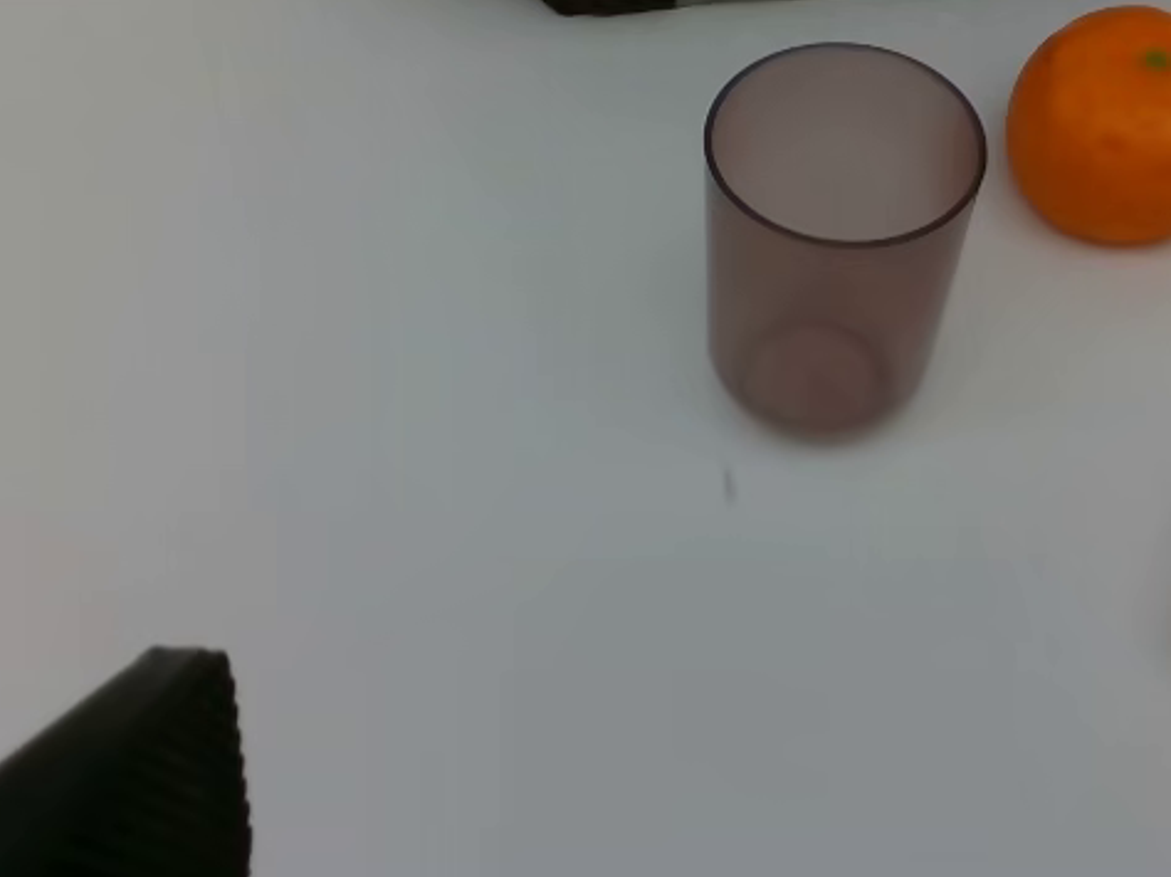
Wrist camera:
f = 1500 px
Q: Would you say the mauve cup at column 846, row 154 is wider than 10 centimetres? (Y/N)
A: N
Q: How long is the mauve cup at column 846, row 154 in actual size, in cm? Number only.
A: 10.9
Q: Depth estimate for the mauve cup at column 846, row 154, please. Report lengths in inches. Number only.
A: 15.8
